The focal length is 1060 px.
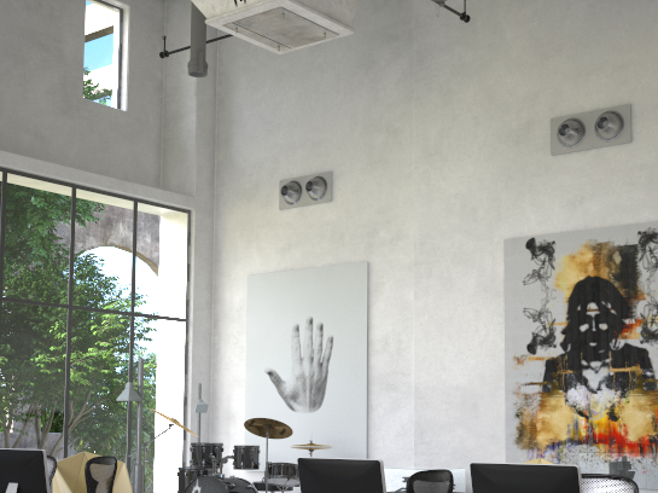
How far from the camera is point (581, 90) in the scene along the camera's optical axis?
12.9m

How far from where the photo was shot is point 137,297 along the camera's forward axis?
37.1 metres

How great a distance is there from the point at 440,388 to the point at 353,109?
178 inches

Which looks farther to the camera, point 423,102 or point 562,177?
point 423,102

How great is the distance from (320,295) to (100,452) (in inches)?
841

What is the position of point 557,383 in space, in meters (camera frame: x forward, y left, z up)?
(12.53, -2.72, -1.64)

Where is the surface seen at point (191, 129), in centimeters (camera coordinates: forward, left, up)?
(1721, 221, 185)

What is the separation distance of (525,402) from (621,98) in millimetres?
3777

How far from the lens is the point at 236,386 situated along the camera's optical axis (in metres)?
16.4

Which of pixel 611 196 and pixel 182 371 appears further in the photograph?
pixel 182 371

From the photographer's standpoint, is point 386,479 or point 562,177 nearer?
point 562,177

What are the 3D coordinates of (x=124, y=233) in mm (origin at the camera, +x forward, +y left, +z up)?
(44931, 8602, 506)

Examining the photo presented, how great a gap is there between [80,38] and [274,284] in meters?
4.80

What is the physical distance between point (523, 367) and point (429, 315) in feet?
5.11

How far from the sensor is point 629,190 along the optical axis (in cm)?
1235

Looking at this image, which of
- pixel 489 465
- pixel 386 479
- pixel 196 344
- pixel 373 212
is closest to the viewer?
pixel 489 465

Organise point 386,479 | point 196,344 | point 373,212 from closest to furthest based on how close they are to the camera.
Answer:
point 373,212 → point 196,344 → point 386,479

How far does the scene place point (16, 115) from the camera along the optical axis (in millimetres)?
15440

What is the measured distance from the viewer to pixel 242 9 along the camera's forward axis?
1123 cm

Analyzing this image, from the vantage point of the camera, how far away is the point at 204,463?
1390cm

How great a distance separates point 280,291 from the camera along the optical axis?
1609cm

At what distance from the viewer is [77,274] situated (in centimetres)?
3481

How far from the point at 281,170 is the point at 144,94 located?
2.78 meters
